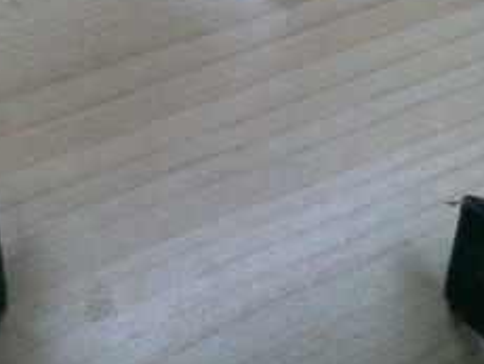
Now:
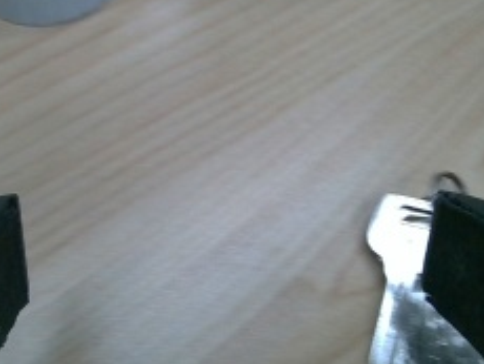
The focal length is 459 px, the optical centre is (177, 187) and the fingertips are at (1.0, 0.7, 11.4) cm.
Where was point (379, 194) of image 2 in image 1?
out of view
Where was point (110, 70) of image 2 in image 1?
[420, 38]
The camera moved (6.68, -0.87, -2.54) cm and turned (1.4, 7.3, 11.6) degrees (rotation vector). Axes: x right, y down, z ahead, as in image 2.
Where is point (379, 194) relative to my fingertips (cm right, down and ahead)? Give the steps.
Same point in image 1: out of view, so can't triangulate
Estimated depth ~ 14.0 cm
Right of the camera = (x - centre x) * depth / focal length = (379 - 177) * 14.0 / 459 = 6.2 cm
Down from the camera = (y - centre y) * depth / focal length = (194 - 187) * 14.0 / 459 = 0.2 cm
Offset = (right, down, depth) - fingertips = (6.2, 0.2, 14.0) - (1.0, 0.7, 11.4) = (5.2, -0.5, 2.6) cm
Between the fingers? no
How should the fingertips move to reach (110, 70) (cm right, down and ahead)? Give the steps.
Same point in image 1: (420, 38)
Lens distortion: small
Without the rotation = (420, 38) rotated by (-1.4, -7.3, -11.6) degrees = (317, 20)
Disparity in x = 317 - 110 = 207 px
Pixels from centre = 317 - 177 = 140 px
Depth = (focal length * move right - pixels from centre * move ahead) / disparity = (459 * 6.68 - 140 * (-2.54)) / 207 = (3066.12 - (-355.6)) / 207 = 3421.72 / 207 = 16.5 cm
Right of the camera = (x - centre x) * depth / focal length = (110 - 177) * 16.5 / 459 = -2.4 cm
Down from the camera = (y - centre y) * depth / focal length = (70 - 187) * 16.5 / 459 = -4.2 cm
Offset = (right, down, depth) - fingertips = (-2.4, -4.2, 16.5) - (1.0, 0.7, 11.4) = (-3.4, -4.9, 5.1) cm
Between the fingers? no
